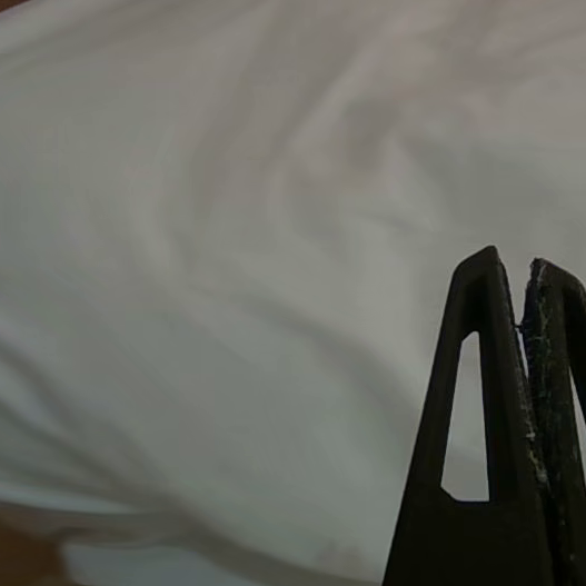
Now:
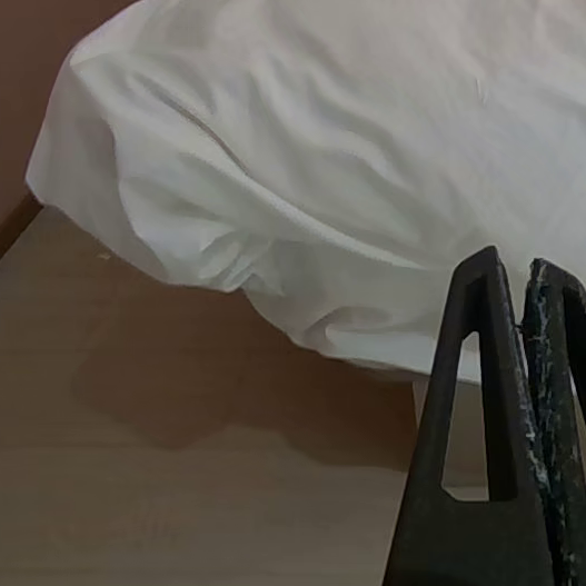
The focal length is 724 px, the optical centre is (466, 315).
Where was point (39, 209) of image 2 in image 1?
out of view
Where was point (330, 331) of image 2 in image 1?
[72, 548]
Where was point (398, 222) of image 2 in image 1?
[72, 470]
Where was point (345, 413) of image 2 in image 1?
hidden
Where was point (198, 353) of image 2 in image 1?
hidden
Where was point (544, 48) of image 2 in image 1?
[273, 222]
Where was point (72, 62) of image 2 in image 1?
out of view
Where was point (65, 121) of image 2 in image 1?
out of view
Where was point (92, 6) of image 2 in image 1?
out of view
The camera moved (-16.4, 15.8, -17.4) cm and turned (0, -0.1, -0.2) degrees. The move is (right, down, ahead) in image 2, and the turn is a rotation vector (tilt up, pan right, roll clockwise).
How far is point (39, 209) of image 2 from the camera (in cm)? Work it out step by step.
In image 1: out of view, so can't triangulate
Depth by eye ≈ 149.9 cm
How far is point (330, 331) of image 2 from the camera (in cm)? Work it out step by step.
In image 1: (72, 548)
Lens distortion: small
With the camera's turn undone = (72, 548) rotated by (0, 0.1, 0.2) degrees = (73, 546)
Parallax in x = 73 - 330 = -257 px
Pixels from centre = 73 - 466 = -393 px
Depth = (focal length * move right - pixels from centre * move ahead) / parallax = (724 * (-16.4) - (-393) * (-17.4)) / (-257) = (-11873.6 - 6838.2) / (-257) = -18711.8 / (-257) = 72.8 cm
